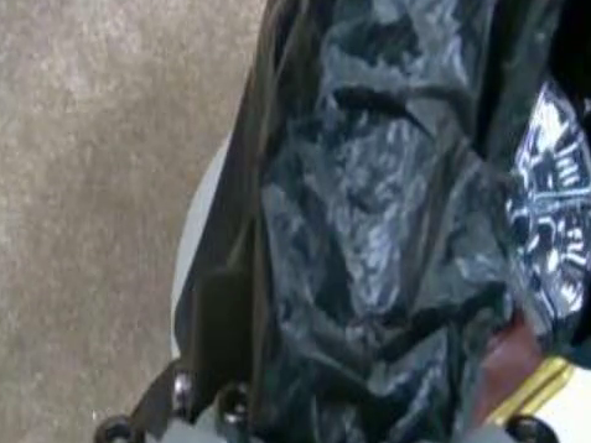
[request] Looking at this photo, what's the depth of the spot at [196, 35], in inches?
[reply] 16.7 in.
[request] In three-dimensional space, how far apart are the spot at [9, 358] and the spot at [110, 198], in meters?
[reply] 0.098 m.
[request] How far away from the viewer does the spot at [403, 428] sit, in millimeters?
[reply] 87 mm.
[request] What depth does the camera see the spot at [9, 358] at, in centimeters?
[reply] 34.1 cm.
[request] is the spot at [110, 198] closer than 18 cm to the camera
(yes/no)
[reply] No.
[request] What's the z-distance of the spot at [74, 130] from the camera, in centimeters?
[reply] 37.3 cm.
